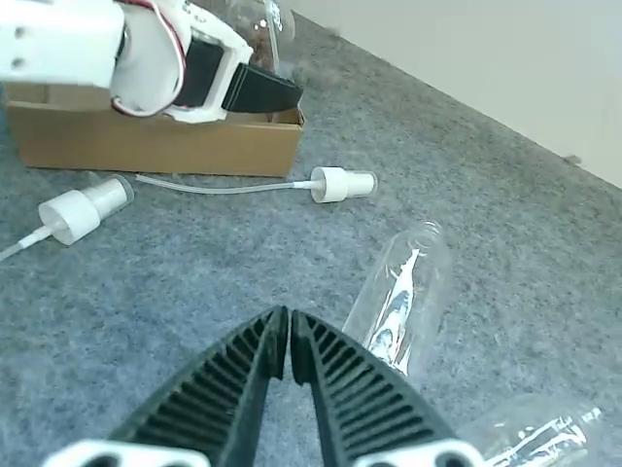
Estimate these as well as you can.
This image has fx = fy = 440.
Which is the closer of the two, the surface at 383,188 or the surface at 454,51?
surface at 383,188
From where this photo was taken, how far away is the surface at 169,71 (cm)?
17.3
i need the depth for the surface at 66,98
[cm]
28.8
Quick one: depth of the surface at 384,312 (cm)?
23.9
